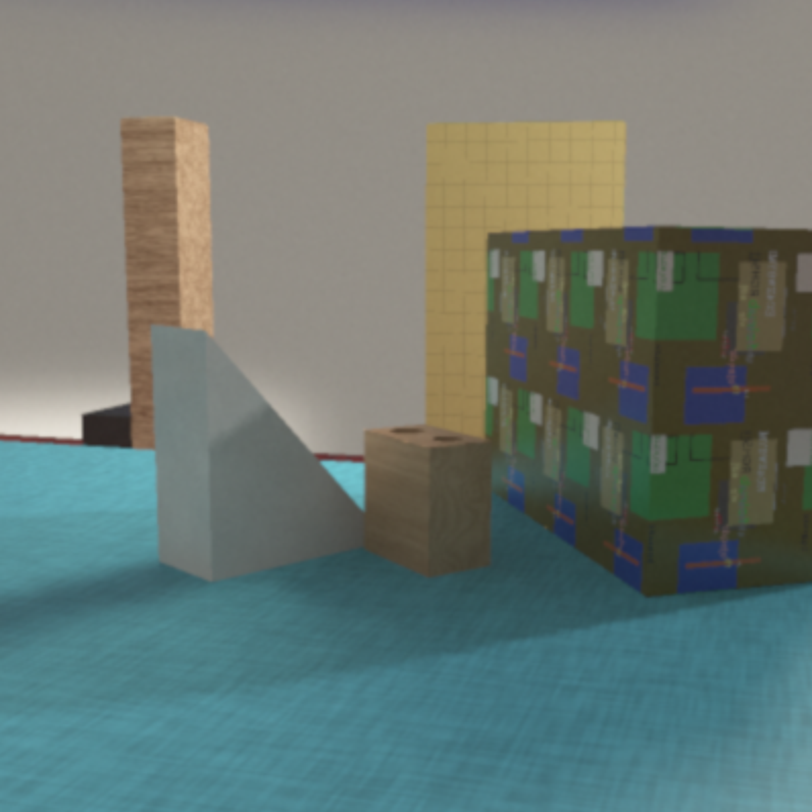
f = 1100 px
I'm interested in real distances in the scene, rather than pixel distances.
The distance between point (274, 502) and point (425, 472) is 7.7 centimetres.
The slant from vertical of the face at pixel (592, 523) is 0°.
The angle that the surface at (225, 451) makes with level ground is 90°.
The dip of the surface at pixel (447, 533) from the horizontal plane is 90°.
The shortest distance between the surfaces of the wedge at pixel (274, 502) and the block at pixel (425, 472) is 0.4 centimetres.
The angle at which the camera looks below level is 8°.
